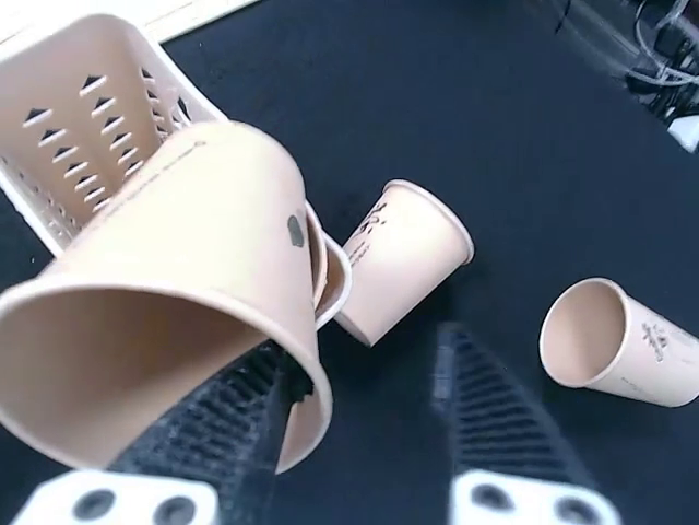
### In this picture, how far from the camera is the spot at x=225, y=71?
Looks like 14.4 inches.

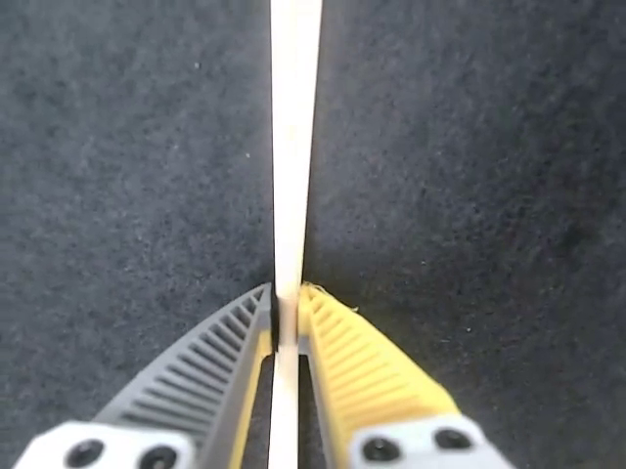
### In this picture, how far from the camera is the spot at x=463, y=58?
Looks like 4.3 inches.

